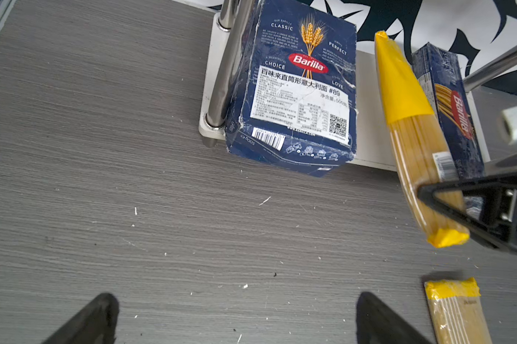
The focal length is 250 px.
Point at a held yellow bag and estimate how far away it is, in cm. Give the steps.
Pixel: (418, 139)
Endpoints: (394, 42), (444, 247)
Span in pixels = √((444 - 394)² + (247 - 42)²) = 211 px
Real span ≈ 25.4 cm
Depth = focal length · real span / span in pixels = 250 · 25.4 / 211 = 30.1 cm
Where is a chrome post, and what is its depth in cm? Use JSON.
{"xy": [230, 52], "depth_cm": 21.1}
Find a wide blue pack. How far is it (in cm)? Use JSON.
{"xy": [295, 86], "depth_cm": 28.9}
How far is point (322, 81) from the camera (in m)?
0.30
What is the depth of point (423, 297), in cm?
39.1
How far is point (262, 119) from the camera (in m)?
0.27
